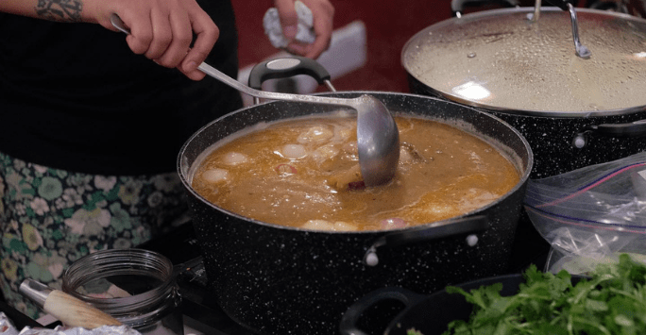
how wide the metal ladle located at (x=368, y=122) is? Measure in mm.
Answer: 85 mm
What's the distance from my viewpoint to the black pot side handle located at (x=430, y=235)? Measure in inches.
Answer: 33.0 in
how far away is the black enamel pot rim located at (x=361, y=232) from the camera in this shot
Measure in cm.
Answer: 83.9 cm
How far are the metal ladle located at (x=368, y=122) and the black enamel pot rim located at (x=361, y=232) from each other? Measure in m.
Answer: 0.189 m
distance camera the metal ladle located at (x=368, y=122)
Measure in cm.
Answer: 99.9 cm
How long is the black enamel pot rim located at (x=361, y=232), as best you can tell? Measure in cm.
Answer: 31.7 cm
